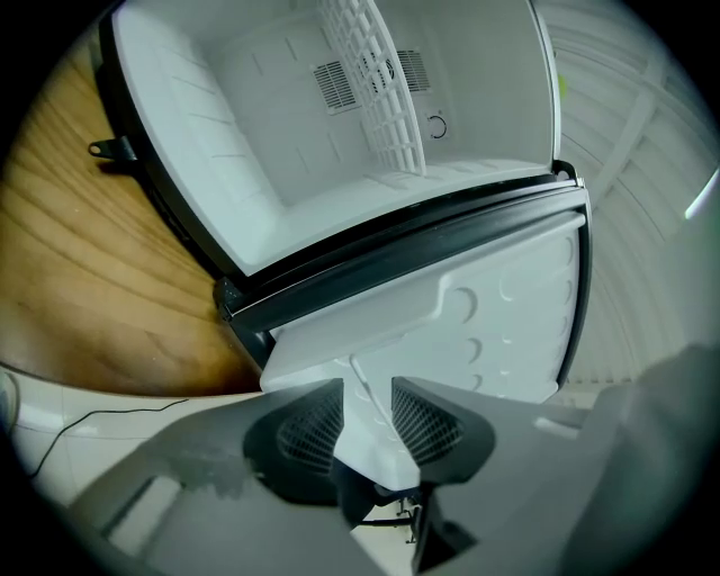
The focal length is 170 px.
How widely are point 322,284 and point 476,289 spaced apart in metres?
0.14

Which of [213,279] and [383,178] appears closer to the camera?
[213,279]

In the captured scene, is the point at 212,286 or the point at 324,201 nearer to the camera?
the point at 212,286

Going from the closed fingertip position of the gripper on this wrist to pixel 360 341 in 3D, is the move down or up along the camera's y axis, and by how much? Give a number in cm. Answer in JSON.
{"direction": "up", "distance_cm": 2.6}

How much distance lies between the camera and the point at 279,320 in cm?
13.4

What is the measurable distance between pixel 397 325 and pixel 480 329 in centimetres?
12.3

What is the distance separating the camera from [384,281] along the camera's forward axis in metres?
0.13

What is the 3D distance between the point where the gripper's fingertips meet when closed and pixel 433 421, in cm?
5.0

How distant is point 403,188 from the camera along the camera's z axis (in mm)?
159

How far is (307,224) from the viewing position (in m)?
0.17

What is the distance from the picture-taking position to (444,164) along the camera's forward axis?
18.6 cm

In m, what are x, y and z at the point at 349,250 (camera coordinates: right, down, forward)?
(-0.013, -0.033, 0.128)

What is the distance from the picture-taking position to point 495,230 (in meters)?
0.12

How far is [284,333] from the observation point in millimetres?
136

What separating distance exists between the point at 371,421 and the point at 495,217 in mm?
253

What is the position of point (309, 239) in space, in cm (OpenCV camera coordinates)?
(-5.4, -5.1, 15.3)

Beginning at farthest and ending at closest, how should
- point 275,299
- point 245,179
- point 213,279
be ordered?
point 245,179 > point 213,279 > point 275,299

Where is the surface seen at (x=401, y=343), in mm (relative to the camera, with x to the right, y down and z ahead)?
(32, 48, 155)

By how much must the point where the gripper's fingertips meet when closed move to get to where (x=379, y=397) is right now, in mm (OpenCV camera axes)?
(7, 64, 63)

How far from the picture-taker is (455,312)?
14.9cm

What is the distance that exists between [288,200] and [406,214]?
0.830 ft

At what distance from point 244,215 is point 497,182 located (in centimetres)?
29.7

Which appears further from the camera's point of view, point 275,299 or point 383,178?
point 383,178

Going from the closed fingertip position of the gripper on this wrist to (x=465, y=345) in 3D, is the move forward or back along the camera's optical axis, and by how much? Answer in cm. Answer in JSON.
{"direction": "forward", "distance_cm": 5.0}

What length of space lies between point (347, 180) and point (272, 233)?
17.4cm

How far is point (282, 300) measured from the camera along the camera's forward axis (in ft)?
0.43

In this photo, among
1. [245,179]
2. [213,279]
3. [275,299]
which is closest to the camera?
[275,299]
